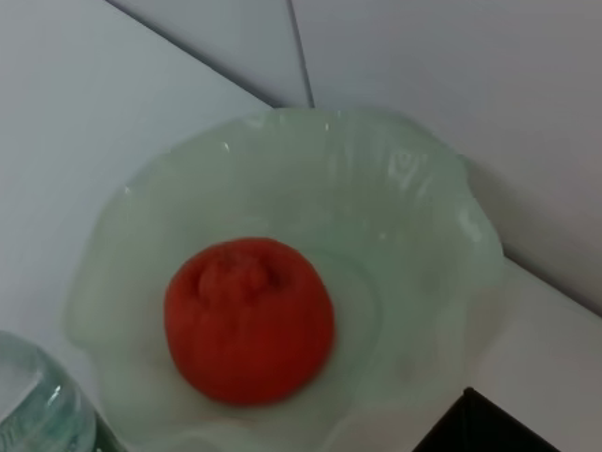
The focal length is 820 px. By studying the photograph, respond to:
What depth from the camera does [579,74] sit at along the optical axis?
336mm

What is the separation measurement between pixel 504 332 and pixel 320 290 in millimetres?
101

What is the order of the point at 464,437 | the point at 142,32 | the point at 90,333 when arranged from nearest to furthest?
the point at 464,437 → the point at 90,333 → the point at 142,32

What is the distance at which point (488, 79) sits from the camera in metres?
0.384

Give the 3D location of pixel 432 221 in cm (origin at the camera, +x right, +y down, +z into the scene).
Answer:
(7.0, -0.2, 43.8)

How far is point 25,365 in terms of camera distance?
11.97 inches

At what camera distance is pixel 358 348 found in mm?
430

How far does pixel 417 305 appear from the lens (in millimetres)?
434

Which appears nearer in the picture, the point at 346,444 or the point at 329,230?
the point at 346,444

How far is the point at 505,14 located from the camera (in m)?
0.348

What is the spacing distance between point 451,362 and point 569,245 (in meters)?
0.089

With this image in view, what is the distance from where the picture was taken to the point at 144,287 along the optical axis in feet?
1.474

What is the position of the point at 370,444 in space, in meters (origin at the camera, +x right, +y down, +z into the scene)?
(0.034, 0.106, 0.402)

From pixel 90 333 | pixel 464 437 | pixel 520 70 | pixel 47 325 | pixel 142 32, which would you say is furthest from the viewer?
pixel 142 32

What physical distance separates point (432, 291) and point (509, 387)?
61 millimetres

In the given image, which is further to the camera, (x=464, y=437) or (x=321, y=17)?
(x=321, y=17)

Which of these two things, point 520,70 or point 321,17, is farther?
point 321,17

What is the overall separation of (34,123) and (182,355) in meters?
0.267

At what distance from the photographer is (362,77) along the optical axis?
469 millimetres

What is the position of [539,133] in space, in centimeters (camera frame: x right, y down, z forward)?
(11.1, -4.3, 37.9)

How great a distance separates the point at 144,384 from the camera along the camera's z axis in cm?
42.3

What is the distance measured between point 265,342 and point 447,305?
0.296ft

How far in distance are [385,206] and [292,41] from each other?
121 millimetres
